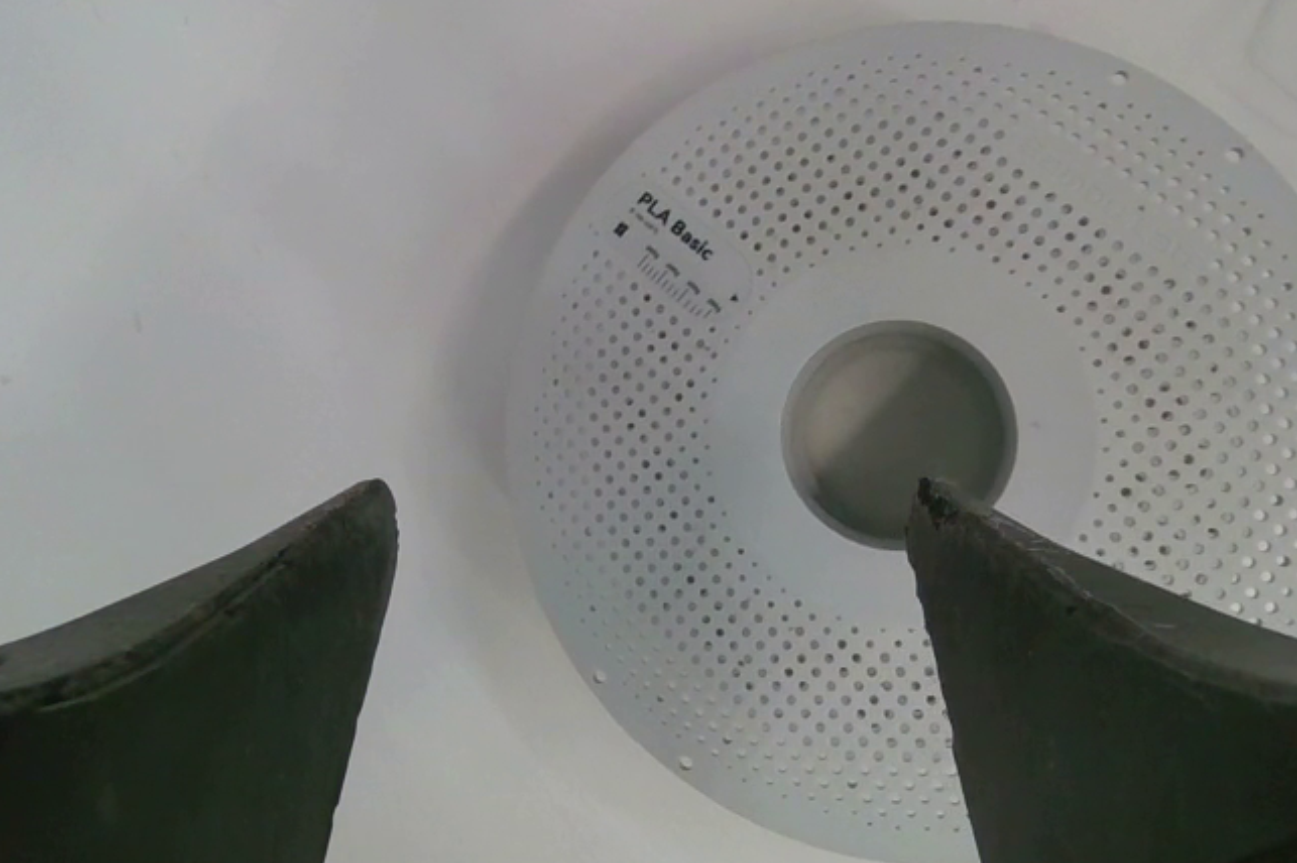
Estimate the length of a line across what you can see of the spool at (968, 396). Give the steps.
Actual span ≈ 19.7 cm
Opposite edges: (565, 643), (1295, 197)
Span in the image = sqrt((1295 - 565)^2 + (643 - 197)^2) = 855 px
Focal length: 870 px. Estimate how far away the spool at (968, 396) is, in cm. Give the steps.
Depth = focal length * actual span / span in the image = 870 * 19.7 / 855 = 20.0 cm
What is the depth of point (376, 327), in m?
0.318
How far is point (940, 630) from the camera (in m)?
0.132
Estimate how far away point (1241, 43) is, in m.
0.249
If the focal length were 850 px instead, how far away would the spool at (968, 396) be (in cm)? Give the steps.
Depth = focal length * actual span / span in the image = 850 * 19.7 / 855 = 19.6 cm
